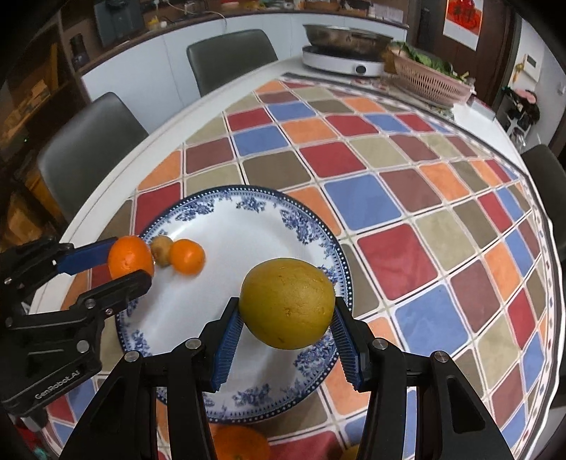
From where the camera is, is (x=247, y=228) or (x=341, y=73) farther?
(x=341, y=73)

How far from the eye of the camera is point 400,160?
0.257 meters

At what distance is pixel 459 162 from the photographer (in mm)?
265

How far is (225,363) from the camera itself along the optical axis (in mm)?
75

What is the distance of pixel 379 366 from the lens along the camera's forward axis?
0.208ft

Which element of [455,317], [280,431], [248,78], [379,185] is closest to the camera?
[280,431]

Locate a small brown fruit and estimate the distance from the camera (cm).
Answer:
(162,248), 17.6 cm

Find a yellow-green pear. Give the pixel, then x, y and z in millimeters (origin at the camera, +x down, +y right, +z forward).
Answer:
(287, 308), at (28, 1, 91)

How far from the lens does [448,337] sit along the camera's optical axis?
0.145m

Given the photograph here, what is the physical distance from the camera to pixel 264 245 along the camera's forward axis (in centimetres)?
19.4

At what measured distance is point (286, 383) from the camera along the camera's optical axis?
0.432 ft

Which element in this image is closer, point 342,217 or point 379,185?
point 342,217

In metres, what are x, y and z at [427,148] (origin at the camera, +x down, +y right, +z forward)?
(-0.157, 0.230, 0.277)

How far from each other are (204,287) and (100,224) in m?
0.207

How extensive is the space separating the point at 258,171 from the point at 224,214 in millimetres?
75

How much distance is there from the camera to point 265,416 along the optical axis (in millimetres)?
117

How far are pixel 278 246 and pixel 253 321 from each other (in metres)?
0.102

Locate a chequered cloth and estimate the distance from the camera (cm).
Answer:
(407, 198), 22.3 cm

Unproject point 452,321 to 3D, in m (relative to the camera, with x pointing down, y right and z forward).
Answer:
(0.073, 0.157, 0.152)

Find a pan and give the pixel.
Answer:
[346, 39]

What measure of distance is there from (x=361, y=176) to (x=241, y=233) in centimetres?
15.3
